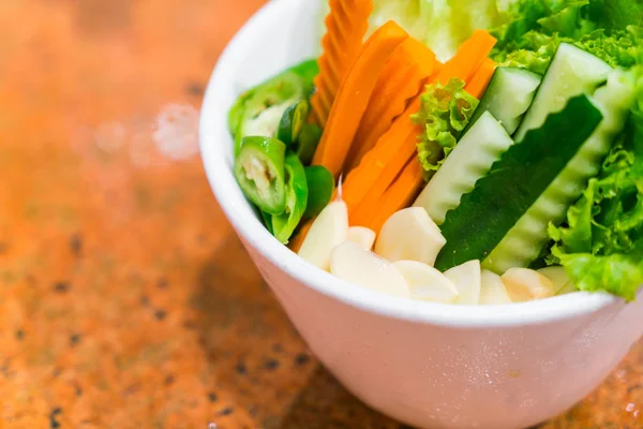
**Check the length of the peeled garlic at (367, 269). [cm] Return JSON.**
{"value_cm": 2.5}

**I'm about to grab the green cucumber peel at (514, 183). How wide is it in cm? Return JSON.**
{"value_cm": 1.5}

